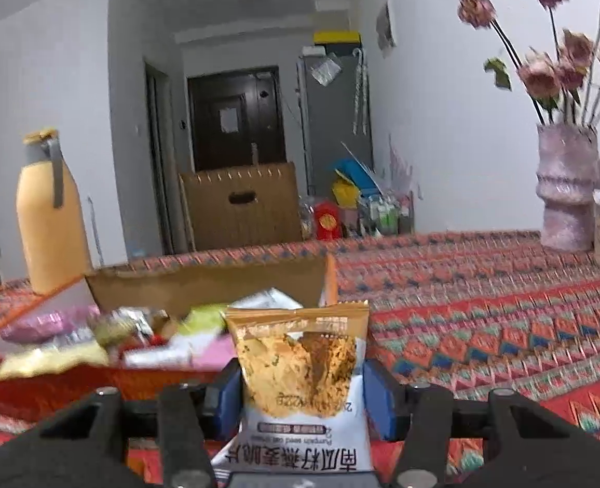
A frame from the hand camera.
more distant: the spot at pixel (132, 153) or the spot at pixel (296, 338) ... the spot at pixel (132, 153)
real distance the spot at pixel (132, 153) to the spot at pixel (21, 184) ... 2.60 meters
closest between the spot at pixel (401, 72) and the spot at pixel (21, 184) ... the spot at pixel (21, 184)
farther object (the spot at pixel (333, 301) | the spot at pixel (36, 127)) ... the spot at pixel (36, 127)
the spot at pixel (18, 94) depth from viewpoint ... 2.42 meters
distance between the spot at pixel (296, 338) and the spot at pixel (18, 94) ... 3.53 meters
